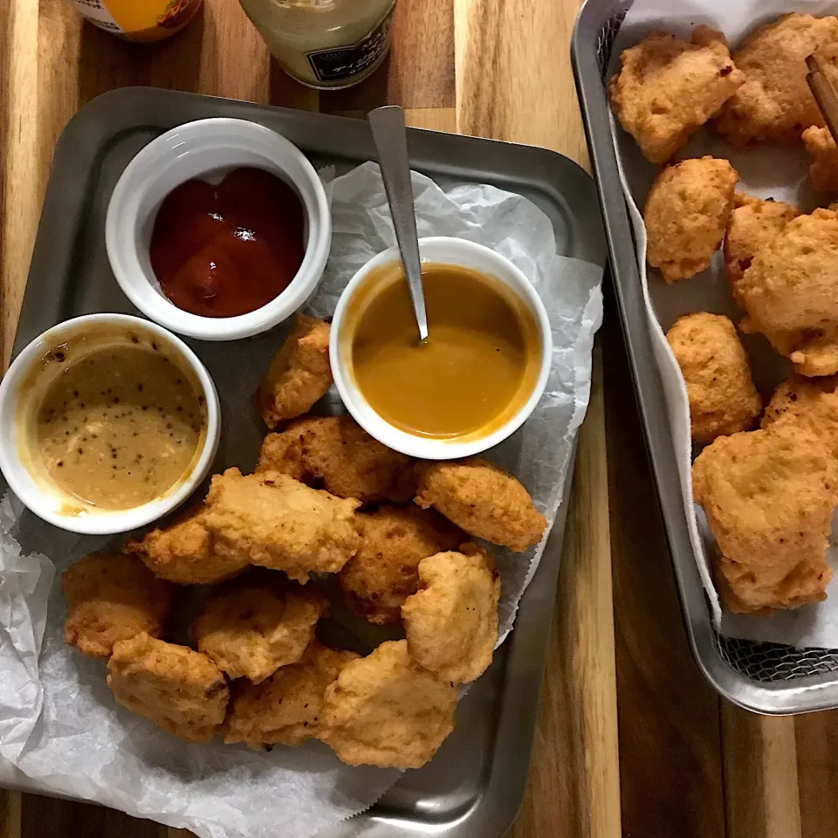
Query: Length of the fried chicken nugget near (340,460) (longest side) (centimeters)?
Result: 6.4 cm
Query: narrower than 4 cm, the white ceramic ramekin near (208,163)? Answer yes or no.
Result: no
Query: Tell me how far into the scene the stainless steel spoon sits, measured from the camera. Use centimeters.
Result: 49.9 cm
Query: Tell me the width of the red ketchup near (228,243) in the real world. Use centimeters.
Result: 6.6 cm
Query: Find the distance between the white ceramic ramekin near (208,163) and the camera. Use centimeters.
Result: 51.0 cm
